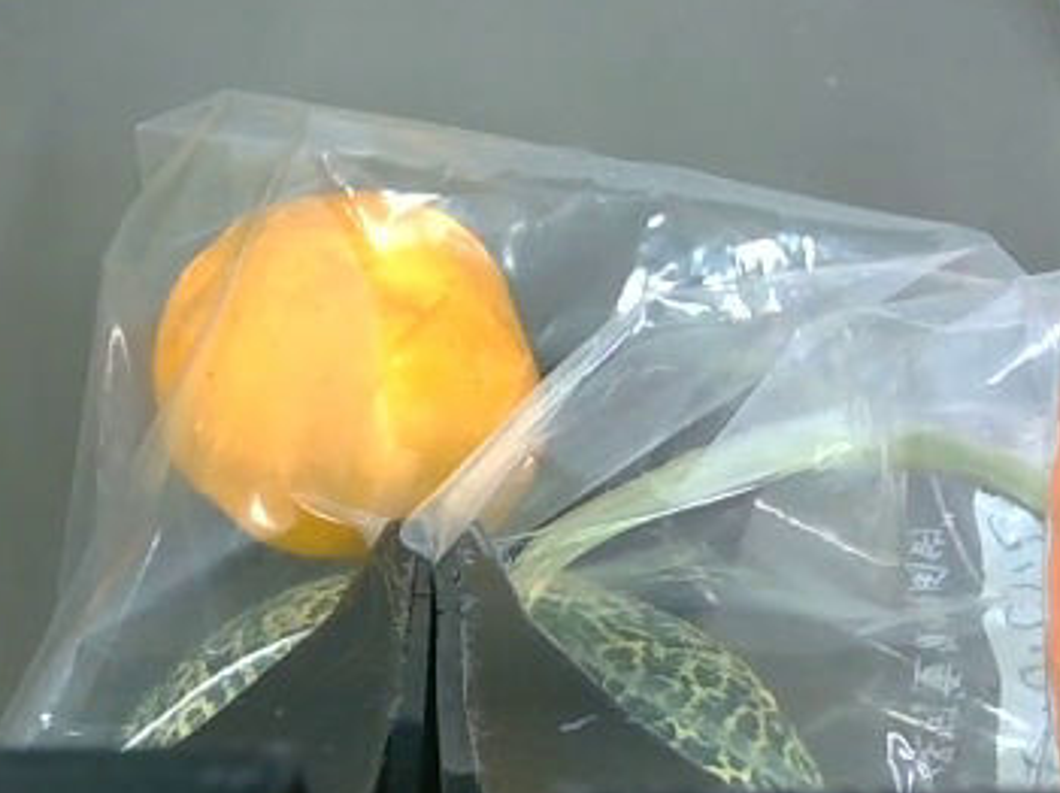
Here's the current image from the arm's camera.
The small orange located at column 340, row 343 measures 2.7 inches across.
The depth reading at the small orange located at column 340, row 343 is 8.1 inches.
